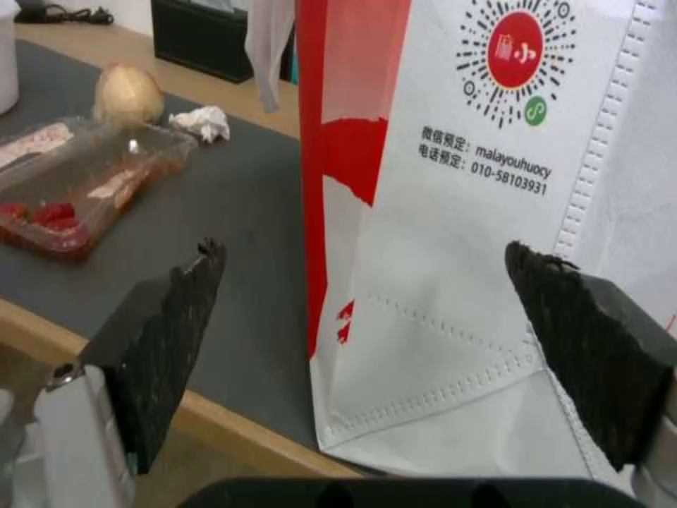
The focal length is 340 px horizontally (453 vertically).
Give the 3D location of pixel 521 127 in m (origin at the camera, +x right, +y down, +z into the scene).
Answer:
(0.078, -0.041, 0.147)

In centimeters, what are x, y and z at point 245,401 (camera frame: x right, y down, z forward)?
(-6.8, 8.0, 24.6)

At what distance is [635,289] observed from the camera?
0.506ft

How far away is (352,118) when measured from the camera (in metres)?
0.171

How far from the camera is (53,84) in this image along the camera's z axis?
1.760 feet

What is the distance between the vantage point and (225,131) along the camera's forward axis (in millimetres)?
516

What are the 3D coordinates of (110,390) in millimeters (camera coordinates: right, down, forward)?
(-49, 22, 73)

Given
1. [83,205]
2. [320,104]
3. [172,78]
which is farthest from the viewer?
[172,78]

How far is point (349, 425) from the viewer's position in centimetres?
21.4

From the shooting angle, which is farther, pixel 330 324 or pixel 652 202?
pixel 330 324

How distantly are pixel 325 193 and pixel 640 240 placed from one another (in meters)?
0.148

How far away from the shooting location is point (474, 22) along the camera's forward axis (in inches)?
5.54

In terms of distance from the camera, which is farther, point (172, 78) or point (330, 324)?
point (172, 78)

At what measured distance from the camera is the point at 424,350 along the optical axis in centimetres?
18.4

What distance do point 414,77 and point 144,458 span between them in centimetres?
14.2

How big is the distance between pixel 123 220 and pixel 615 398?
1.319 feet

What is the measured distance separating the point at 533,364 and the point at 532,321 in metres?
0.077

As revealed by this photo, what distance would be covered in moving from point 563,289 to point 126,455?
115mm

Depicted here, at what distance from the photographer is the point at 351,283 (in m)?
0.187

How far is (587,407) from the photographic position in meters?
0.088

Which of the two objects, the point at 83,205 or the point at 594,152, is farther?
the point at 83,205

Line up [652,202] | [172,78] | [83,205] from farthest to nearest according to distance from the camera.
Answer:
1. [172,78]
2. [83,205]
3. [652,202]

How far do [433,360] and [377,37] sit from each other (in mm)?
125
